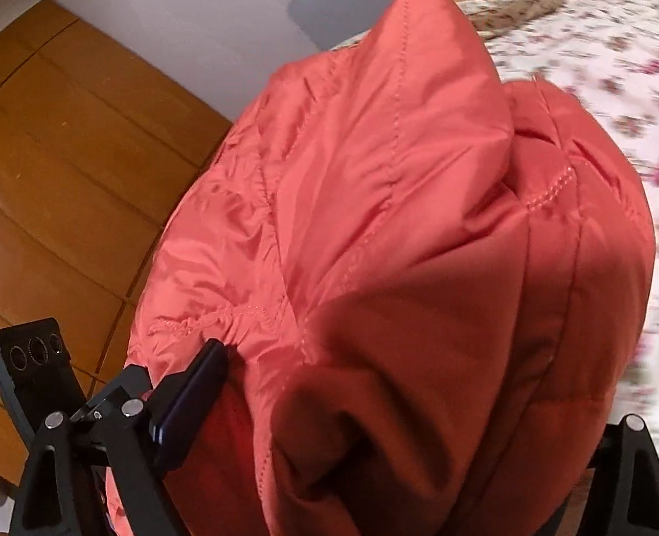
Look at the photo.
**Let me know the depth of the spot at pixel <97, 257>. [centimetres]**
119.1

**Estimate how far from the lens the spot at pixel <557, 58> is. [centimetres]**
19.7

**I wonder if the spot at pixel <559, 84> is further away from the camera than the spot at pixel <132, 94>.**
No.

